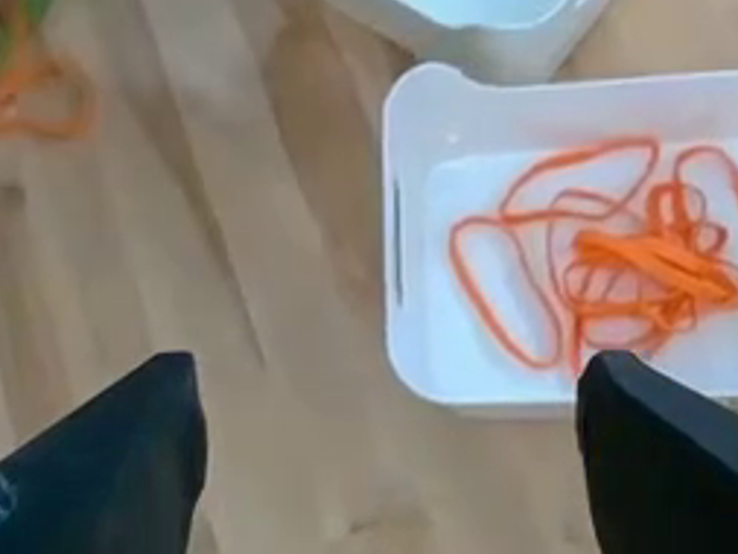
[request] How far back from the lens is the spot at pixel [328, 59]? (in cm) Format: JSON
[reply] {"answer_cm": 48.1}
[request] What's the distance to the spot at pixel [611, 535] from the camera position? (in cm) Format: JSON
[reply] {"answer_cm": 9.9}
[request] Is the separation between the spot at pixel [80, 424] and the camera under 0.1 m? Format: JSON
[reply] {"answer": true}
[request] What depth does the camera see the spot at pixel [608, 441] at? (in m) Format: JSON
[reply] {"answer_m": 0.099}
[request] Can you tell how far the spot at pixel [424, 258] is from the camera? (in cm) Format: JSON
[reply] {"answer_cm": 44.1}
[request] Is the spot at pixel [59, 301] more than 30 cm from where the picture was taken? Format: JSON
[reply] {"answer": true}
